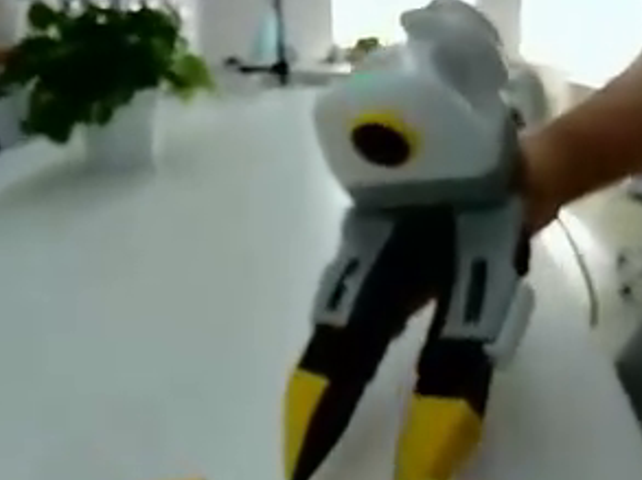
Measured from the camera, the point at (x=187, y=358) is 27.0cm away.
The direct distance between the point at (x=384, y=470) and the point at (x=469, y=16) works out to 19.5cm.
For the point at (x=469, y=16) versus the point at (x=384, y=470), closer to the camera is the point at (x=469, y=16).
Measured from the camera, the point at (x=531, y=200) is 23.3cm away.
